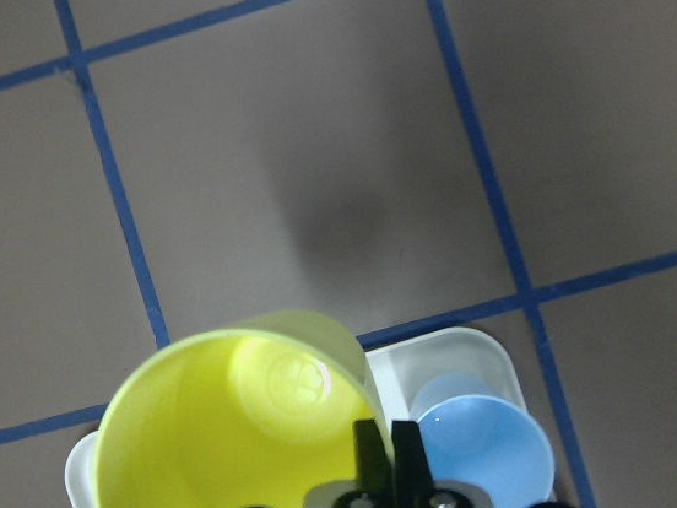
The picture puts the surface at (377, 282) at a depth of 37.1 centimetres.
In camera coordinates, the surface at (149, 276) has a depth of 38.0 centimetres.
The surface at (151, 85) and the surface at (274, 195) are 10.9 centimetres apart.
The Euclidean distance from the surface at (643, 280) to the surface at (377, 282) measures 16.9 centimetres.
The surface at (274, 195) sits 37.2 centimetres from the camera.
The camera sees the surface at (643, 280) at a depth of 36.0 centimetres.
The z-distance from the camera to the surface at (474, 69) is 36.1 centimetres.
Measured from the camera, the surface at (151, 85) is 37.4 centimetres away.
